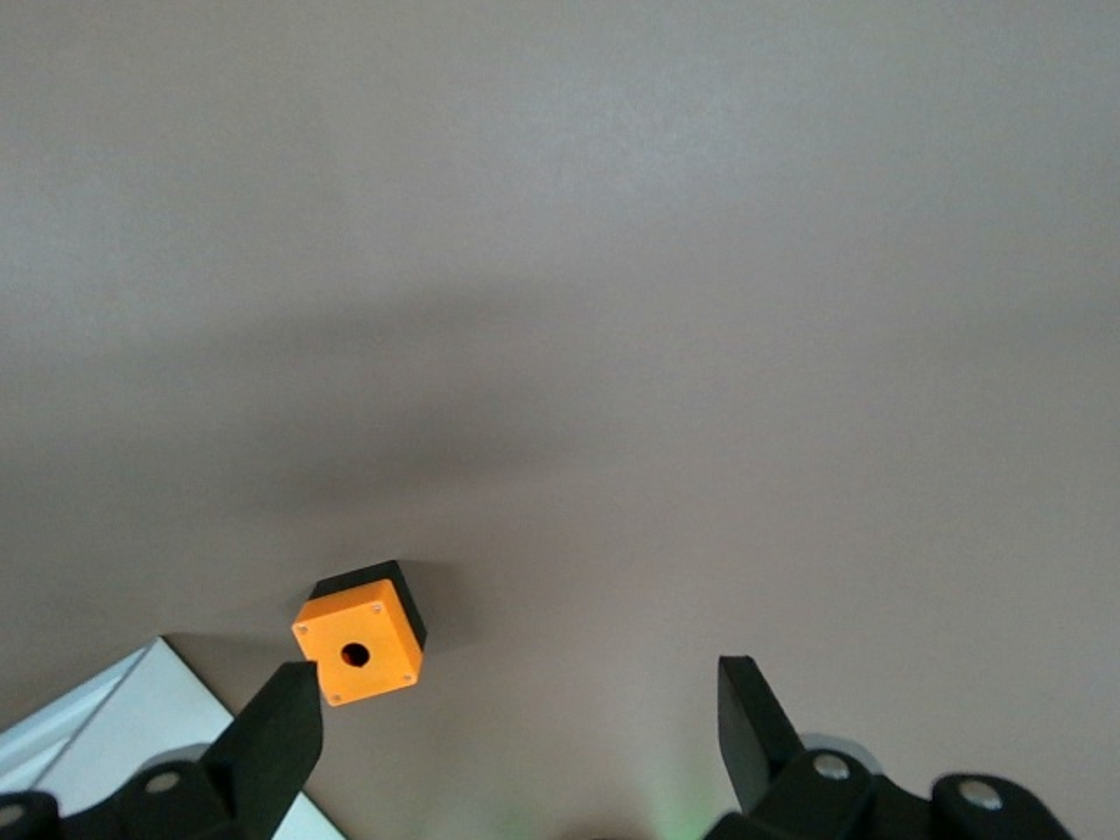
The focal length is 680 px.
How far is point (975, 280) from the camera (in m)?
0.507
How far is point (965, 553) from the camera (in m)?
0.577
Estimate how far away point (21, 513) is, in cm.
52.2
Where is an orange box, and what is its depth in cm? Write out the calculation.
Location: (359, 625)
Edge pixels: (342, 574), (378, 693)
Size in pixels = √((378 - 342)² + (693 - 574)²) = 124 px
Actual size ≈ 9.6 cm
Depth = focal length × actual size / size in pixels = 680 × 9.6 / 124 = 52.6 cm
